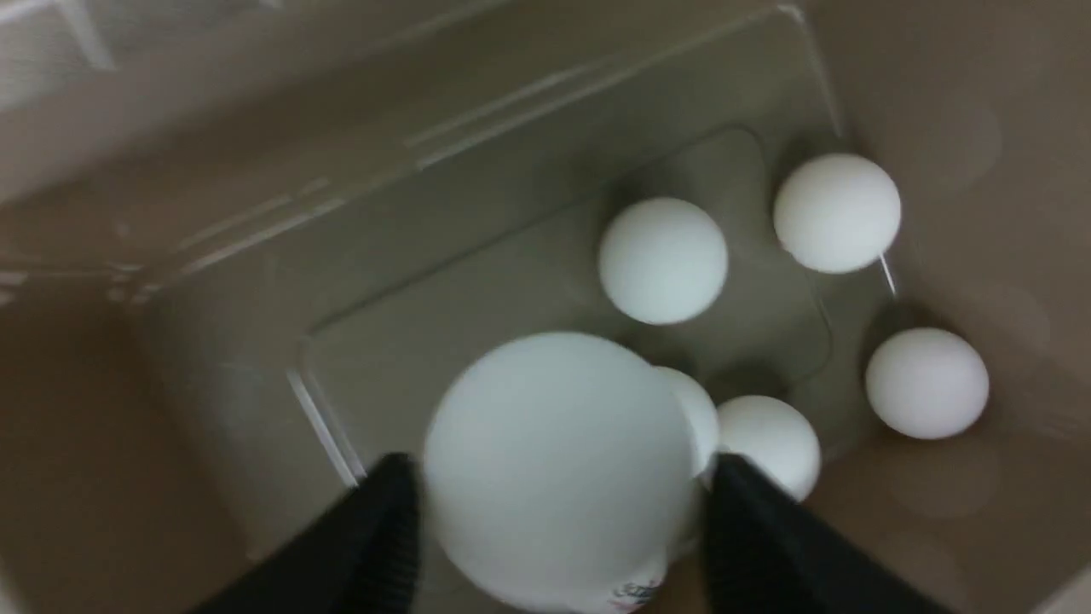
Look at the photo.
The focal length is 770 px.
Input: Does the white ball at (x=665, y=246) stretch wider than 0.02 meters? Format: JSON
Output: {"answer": true}
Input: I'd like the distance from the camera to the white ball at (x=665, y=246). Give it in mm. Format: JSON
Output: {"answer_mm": 227}
